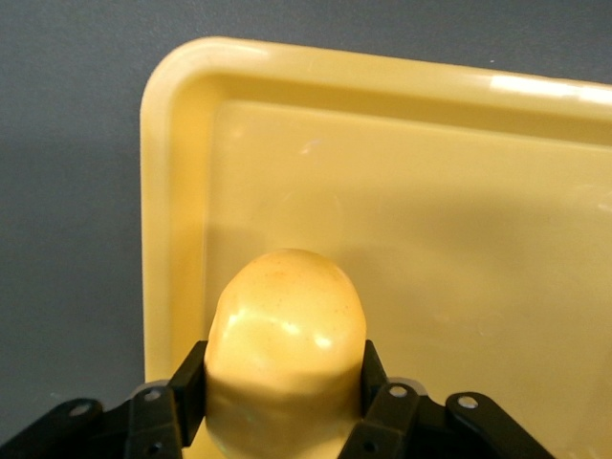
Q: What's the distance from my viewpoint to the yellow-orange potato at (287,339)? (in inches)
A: 4.7 inches.
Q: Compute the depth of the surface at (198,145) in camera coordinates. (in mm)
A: 185 millimetres.
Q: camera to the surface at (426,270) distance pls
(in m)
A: 0.207 metres.
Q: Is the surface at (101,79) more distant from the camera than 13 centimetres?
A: Yes.
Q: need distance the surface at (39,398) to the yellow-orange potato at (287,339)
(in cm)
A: 23.4 centimetres.
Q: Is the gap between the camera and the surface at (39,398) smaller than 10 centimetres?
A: No.
